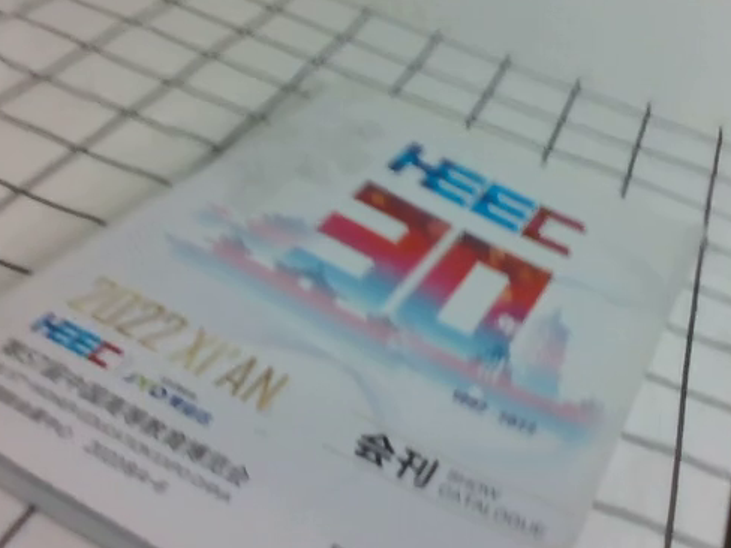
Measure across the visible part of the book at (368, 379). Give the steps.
Real size ≈ 21.6 cm
Endpoints: (68, 255), (600, 475)
Size in pixels = √((600 - 68)² + (475 - 255)²) = 576 px
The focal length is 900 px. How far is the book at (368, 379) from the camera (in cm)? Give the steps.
Depth = focal length · real size / size in pixels = 900 · 21.6 / 576 = 33.8 cm
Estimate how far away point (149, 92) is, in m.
0.469
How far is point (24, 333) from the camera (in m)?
0.312
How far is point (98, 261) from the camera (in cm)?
34.8
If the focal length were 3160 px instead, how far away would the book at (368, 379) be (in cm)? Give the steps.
Depth = focal length · real size / size in pixels = 3160 · 21.6 / 576 = 118.5 cm
